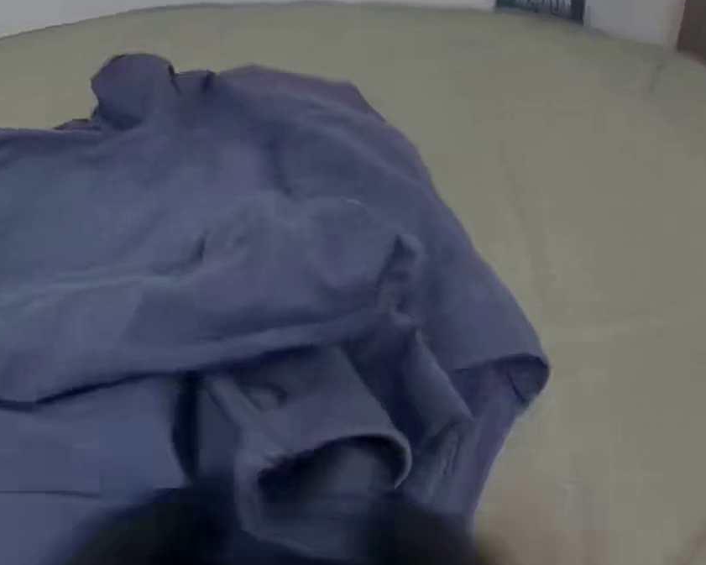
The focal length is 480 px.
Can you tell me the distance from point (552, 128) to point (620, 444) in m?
0.251

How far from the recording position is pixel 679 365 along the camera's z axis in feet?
0.555

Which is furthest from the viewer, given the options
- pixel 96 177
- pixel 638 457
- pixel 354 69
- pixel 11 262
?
pixel 354 69

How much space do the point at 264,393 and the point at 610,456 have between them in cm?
11.7

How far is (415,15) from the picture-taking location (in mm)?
643

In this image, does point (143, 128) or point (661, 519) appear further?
point (143, 128)

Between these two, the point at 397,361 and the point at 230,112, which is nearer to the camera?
the point at 397,361

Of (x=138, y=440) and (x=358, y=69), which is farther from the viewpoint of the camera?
(x=358, y=69)

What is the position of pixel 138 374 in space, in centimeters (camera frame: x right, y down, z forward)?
(-6.1, 2.7, 12.6)

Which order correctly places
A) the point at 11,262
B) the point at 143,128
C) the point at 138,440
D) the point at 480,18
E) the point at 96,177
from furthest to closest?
the point at 480,18 → the point at 143,128 → the point at 96,177 → the point at 11,262 → the point at 138,440

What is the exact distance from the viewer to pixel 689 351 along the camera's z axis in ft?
0.571

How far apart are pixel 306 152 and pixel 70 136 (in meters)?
0.142

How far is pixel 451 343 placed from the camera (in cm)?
14.7

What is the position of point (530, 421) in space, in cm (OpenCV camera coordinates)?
(6.1, 4.6, 15.1)

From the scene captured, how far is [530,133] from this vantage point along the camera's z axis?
0.314 metres

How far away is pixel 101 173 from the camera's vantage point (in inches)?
8.42

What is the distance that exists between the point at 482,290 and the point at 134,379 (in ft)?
0.375

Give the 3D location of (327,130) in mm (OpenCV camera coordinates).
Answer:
(-11, -71, 215)

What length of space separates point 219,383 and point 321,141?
0.421ft

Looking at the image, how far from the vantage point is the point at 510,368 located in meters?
0.148

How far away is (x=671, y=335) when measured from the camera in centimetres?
18.0

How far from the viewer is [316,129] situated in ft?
0.710

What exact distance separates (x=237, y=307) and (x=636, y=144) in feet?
1.071
